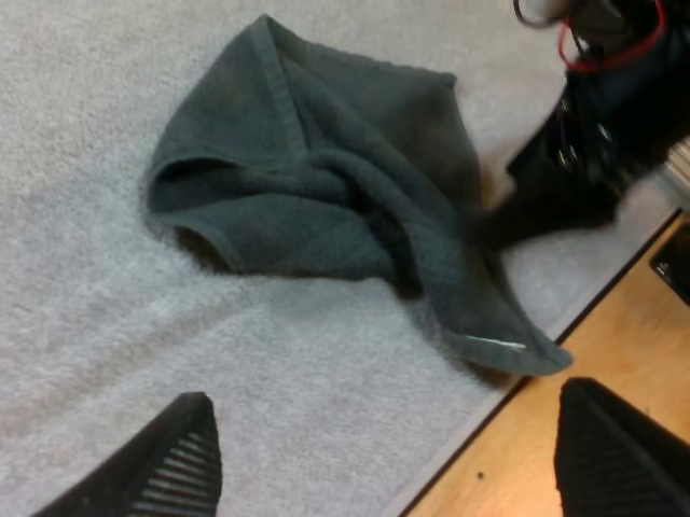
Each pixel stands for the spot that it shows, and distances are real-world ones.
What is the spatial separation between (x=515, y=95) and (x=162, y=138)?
0.980ft

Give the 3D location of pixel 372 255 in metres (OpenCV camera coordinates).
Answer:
(0.008, -0.009, 0.389)

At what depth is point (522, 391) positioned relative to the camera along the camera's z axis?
0.395 metres

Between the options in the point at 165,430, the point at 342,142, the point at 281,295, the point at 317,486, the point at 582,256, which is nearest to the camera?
the point at 165,430

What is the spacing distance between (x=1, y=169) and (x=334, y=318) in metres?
0.191

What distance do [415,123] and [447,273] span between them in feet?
0.473

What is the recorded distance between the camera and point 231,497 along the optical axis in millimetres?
304

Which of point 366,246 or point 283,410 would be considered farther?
point 366,246

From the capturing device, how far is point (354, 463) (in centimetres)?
33.3

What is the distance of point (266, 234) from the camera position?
0.369 metres

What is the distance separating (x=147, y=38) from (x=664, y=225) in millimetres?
413

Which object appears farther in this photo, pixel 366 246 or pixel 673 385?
pixel 673 385

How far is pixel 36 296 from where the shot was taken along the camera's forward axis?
31.7 cm

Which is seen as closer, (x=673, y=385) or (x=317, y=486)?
(x=317, y=486)

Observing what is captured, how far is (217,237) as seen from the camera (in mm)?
352

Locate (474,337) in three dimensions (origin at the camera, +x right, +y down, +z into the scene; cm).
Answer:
(6.5, 3.8, 36.8)

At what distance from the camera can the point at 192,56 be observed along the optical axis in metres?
0.430

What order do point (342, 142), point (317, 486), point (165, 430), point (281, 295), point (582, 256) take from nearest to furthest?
1. point (165, 430)
2. point (317, 486)
3. point (281, 295)
4. point (342, 142)
5. point (582, 256)

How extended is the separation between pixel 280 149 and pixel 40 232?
14.7cm

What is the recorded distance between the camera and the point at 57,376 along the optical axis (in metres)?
0.302

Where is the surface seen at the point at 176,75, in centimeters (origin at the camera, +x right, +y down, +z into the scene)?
(-11.5, -12.3, 41.8)

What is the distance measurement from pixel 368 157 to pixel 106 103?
6.22 inches

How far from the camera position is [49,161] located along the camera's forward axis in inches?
14.00
